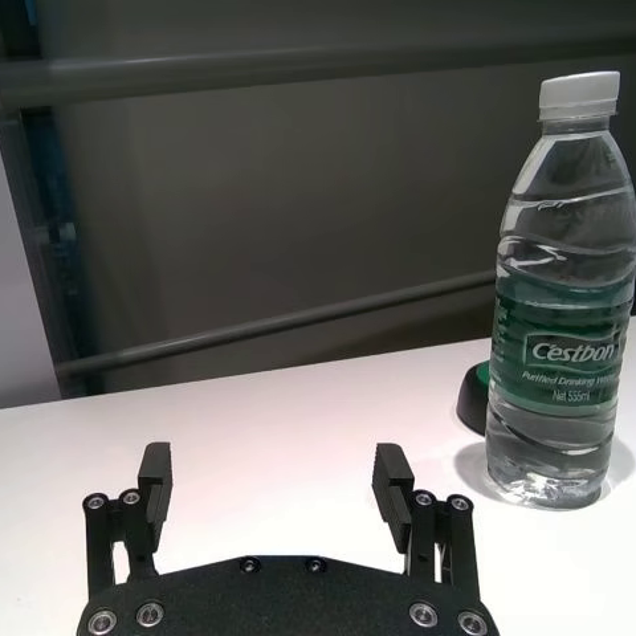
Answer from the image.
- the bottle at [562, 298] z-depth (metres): 0.255
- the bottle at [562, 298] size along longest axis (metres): 0.227
